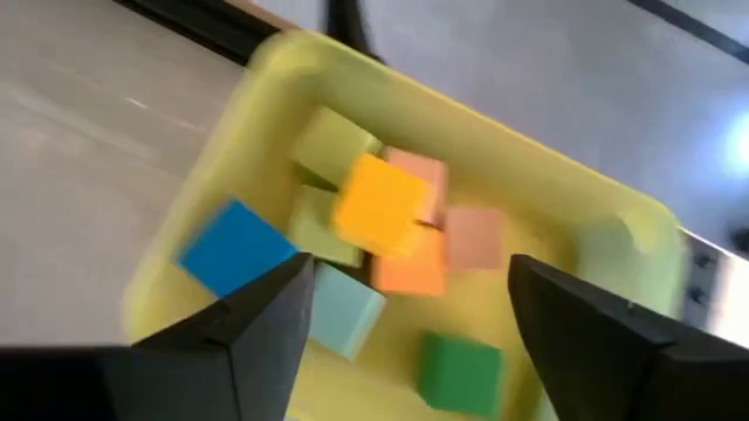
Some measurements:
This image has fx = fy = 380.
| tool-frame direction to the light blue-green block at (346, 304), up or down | Down. |
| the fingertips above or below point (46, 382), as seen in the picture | Above. |
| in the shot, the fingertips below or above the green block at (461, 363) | Above. |
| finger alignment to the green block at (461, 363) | Right 2.9 centimetres and down 6.8 centimetres. |
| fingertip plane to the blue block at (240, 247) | 2.3 centimetres. |
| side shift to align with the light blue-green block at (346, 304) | Left 2.2 centimetres. |
